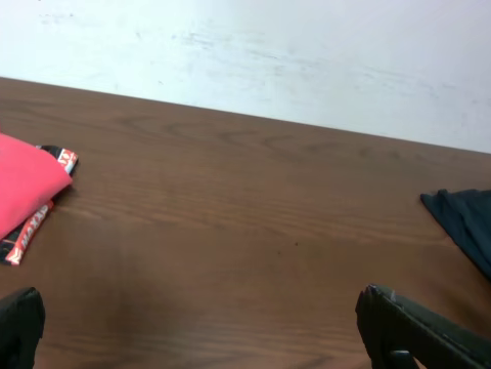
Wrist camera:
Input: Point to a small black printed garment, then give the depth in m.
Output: column 1, row 249, 0.380 m
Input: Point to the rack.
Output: I don't see any rack in this image.
